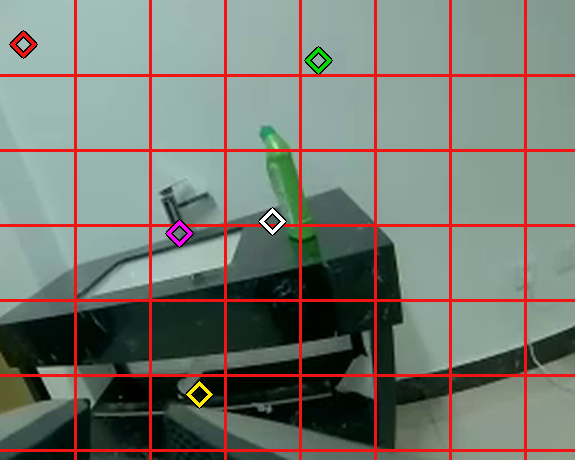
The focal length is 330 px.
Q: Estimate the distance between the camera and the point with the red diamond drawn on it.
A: approximately 0.862 m
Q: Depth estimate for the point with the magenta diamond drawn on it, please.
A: approximately 1.023 m
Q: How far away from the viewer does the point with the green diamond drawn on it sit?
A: approximately 0.965 m
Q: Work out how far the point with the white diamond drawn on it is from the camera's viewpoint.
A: approximately 0.911 m
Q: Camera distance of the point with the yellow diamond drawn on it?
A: approximately 0.993 m
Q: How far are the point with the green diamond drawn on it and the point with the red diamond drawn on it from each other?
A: approximately 1.037 m
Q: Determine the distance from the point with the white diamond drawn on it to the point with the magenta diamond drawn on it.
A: approximately 0.317 m
